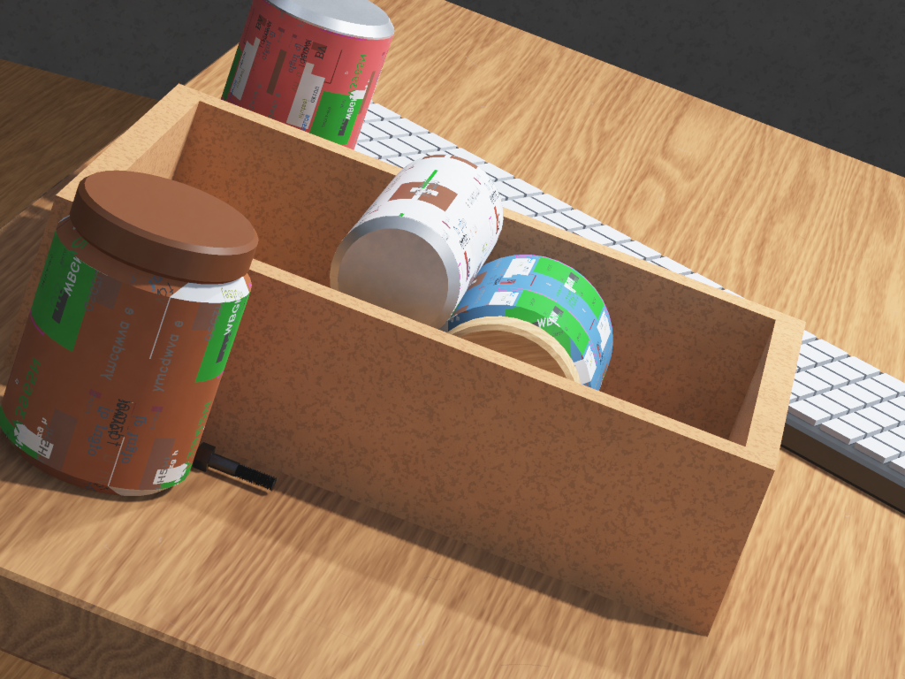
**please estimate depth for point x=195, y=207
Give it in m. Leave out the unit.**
1.22

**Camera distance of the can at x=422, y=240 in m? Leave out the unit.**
1.30

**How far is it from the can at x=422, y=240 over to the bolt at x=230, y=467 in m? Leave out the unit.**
0.12

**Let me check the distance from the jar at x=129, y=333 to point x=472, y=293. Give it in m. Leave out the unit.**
0.21

